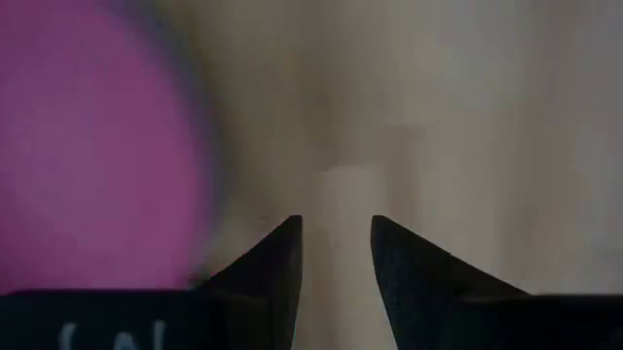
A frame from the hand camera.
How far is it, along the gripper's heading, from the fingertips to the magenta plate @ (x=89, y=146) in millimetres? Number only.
92
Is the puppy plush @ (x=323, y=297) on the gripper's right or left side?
Not in frame.
